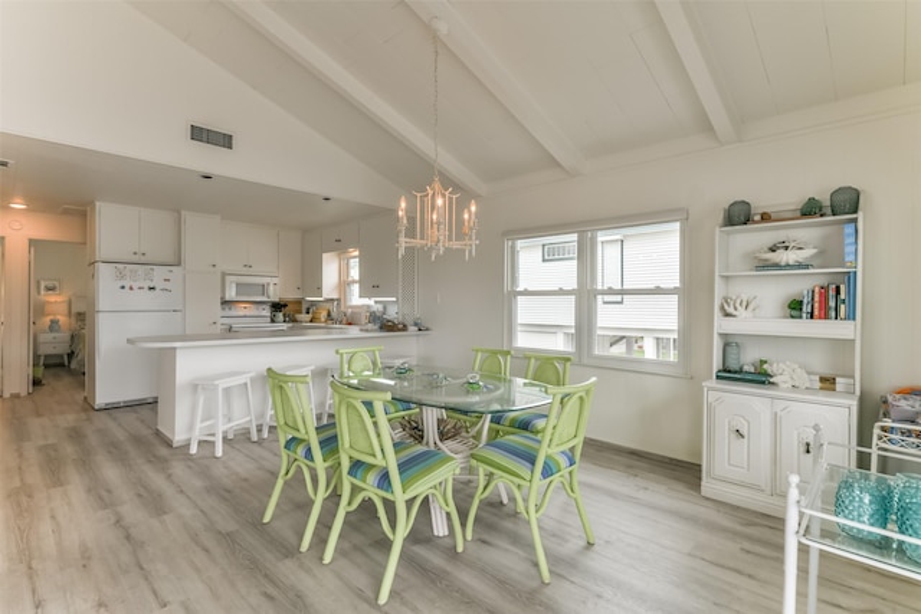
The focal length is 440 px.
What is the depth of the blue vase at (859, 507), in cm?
126.5
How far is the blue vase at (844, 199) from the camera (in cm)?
267.6
